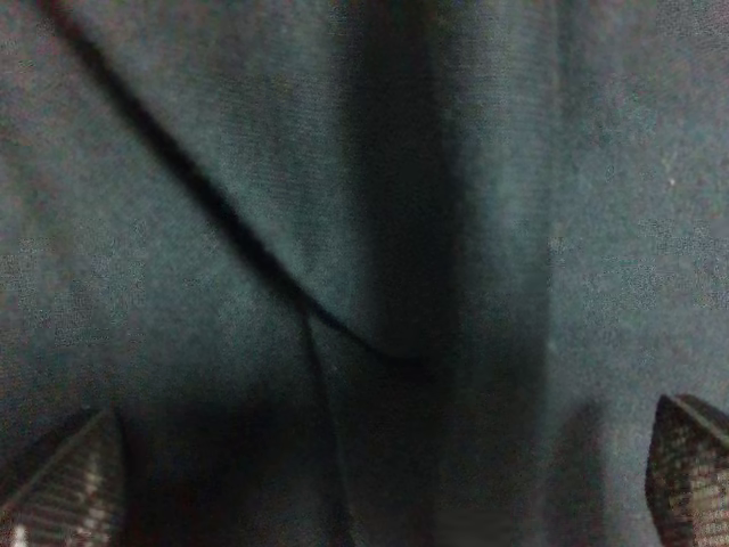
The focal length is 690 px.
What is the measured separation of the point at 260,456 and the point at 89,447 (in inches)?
1.14

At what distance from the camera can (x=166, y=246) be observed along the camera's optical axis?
0.110 metres

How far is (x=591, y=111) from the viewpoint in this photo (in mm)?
117

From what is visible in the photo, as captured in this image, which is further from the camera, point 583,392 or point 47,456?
point 583,392

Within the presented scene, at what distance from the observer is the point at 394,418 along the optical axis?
0.123 metres

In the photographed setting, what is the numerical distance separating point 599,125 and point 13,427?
111mm

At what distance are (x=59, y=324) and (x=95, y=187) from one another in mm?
24

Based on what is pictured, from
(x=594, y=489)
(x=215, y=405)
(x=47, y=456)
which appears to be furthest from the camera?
(x=594, y=489)

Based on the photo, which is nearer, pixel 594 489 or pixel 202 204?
pixel 202 204

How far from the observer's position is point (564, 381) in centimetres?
13.5

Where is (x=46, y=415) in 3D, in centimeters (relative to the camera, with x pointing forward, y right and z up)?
(11.7, -5.4, -2.4)

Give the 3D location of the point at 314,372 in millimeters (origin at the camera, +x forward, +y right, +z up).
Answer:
(121, -9, -17)

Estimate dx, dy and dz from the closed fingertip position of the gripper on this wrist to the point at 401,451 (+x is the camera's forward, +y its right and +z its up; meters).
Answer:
(0.005, 0.004, -0.002)

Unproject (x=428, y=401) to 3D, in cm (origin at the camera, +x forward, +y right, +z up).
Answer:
(12.1, 1.1, -2.2)

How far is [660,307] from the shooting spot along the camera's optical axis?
0.135 m

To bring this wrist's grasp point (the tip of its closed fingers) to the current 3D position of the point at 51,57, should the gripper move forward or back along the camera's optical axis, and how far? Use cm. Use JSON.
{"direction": "back", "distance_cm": 2.4}

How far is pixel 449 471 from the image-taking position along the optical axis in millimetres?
127

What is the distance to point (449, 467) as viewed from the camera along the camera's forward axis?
4.98 inches

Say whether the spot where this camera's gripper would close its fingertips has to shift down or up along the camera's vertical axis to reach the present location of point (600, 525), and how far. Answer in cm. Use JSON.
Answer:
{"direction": "down", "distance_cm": 2.4}

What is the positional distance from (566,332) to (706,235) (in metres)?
0.032

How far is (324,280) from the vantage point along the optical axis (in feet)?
0.365

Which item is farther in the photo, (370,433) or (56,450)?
(370,433)

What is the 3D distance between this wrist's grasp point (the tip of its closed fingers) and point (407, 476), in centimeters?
1.1

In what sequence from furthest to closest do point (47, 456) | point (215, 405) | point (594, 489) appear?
point (594, 489) > point (215, 405) > point (47, 456)

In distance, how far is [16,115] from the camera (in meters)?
0.099

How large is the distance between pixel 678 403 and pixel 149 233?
9.2 cm
